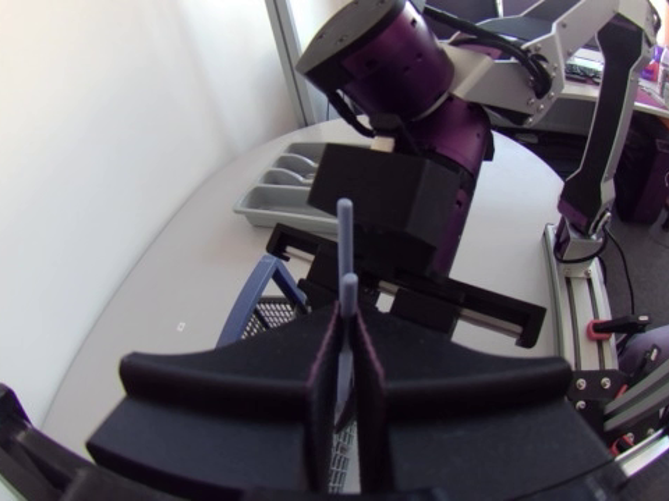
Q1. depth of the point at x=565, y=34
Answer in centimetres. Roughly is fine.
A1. The point at x=565, y=34 appears at a camera distance of 15 centimetres.

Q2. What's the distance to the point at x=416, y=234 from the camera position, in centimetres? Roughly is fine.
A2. Measured from the camera, the point at x=416, y=234 is 11 centimetres away.

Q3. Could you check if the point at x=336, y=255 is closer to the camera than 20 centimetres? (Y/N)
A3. Y

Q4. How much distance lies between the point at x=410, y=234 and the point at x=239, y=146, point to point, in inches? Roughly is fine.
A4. A string stretched from the point at x=410, y=234 to the point at x=239, y=146 would measure 42 inches.

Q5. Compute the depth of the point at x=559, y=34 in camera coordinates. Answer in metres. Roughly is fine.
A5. The depth of the point at x=559, y=34 is 0.14 metres.

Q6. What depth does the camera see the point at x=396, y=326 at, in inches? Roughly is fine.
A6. The depth of the point at x=396, y=326 is 3 inches.

